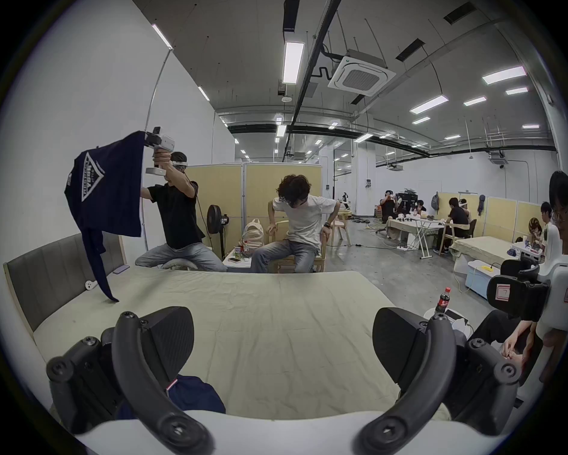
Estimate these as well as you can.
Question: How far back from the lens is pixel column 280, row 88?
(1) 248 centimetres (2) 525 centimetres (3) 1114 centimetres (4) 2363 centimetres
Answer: (2) 525 centimetres

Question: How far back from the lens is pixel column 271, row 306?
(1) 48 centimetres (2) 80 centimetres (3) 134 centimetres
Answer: (2) 80 centimetres

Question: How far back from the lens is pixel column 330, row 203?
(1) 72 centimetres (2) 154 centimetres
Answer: (2) 154 centimetres

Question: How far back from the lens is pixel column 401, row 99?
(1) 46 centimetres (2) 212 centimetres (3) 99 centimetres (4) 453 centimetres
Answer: (4) 453 centimetres

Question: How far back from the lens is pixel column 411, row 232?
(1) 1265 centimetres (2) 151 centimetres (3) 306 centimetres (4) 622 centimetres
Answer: (3) 306 centimetres

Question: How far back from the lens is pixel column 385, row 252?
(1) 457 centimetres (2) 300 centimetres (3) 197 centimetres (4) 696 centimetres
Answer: (2) 300 centimetres

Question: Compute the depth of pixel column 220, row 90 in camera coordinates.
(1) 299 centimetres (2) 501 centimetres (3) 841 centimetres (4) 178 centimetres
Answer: (2) 501 centimetres

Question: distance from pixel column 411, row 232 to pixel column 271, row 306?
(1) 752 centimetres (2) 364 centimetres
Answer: (2) 364 centimetres

